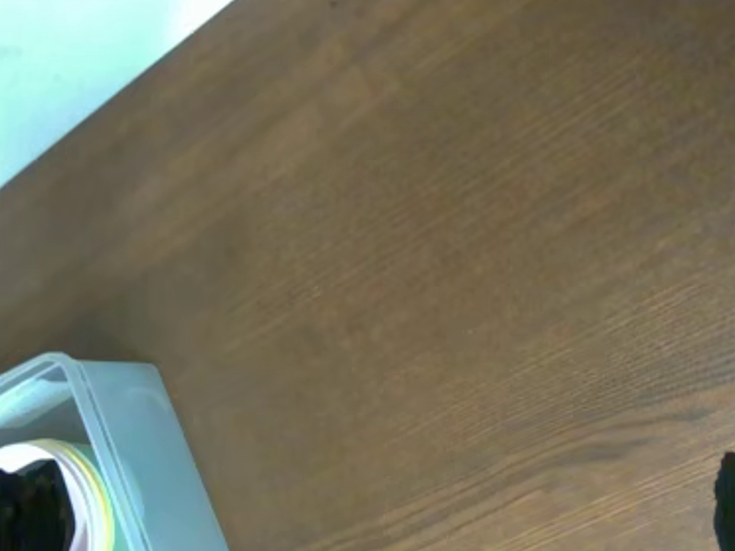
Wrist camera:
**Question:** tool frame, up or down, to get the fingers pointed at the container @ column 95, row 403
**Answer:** Down

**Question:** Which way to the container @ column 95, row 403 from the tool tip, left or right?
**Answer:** Left

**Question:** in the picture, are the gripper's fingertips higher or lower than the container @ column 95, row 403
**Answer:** Lower

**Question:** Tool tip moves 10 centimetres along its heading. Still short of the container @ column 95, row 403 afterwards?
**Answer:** Yep

